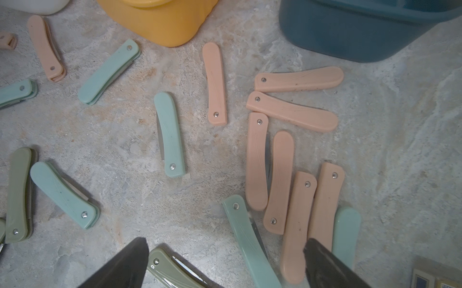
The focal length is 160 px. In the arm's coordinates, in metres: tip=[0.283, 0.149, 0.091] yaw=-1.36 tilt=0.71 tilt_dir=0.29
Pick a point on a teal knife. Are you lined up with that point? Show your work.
Teal knife: at (127, 53)
Spot straight below the gripper: (230, 222)
Gap right in the picture ≈ -0.136 m
Gap up in the picture ≈ 0.194 m
Picture right, in the arm's axes = (cos(yaw), sin(yaw)) = (cos(-1.36), sin(-1.36)) = (0.209, -0.978)
Picture up, in the arm's axes = (-sin(yaw), cos(yaw)) = (0.978, 0.209)
Move = gap right * picture right + gap up * picture up = -0.136 * (0.209, -0.978) + 0.194 * (0.978, 0.209) = (0.161, 0.174) m
Target = tip + move = (0.283, 0.149) + (0.161, 0.174) = (0.444, 0.323) m
Distance to move = sqrt(0.161^2 + 0.174^2) = 0.237 m
Lined up (within 0.02 m)? 0.237 >= 0.02, so no
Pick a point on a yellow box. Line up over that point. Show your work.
Yellow box: at (167, 21)
Spot straight below the gripper: (230, 222)
Gap right in the picture ≈ -0.067 m
Gap up in the picture ≈ 0.193 m
Picture right, in the arm's axes = (cos(yaw), sin(yaw)) = (cos(-1.36), sin(-1.36)) = (0.209, -0.978)
Picture up, in the arm's axes = (-sin(yaw), cos(yaw)) = (0.978, 0.209)
Move = gap right * picture right + gap up * picture up = -0.067 * (0.209, -0.978) + 0.193 * (0.978, 0.209) = (0.175, 0.106) m
Target = tip + move = (0.283, 0.149) + (0.175, 0.106) = (0.458, 0.255) m
Distance to move = sqrt(0.175^2 + 0.106^2) = 0.205 m
Already lined up (within 0.02 m)? 0.205 >= 0.02, so no
